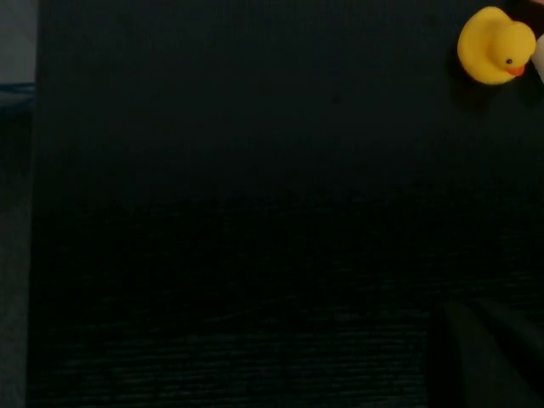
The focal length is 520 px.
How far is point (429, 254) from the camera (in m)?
0.362
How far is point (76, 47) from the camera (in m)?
0.386
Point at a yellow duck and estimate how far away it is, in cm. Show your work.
Position in the image: (493, 35)
Edges: (461, 29), (524, 66)
Apparent span = sqrt((524 - 461)^2 + (66 - 29)^2) = 73 px
Physical span: about 5.7 cm
Distance from the camera = focal length * physical span / apparent span = 520 * 5.7 / 73 = 40.6 cm
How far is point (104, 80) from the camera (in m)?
0.381
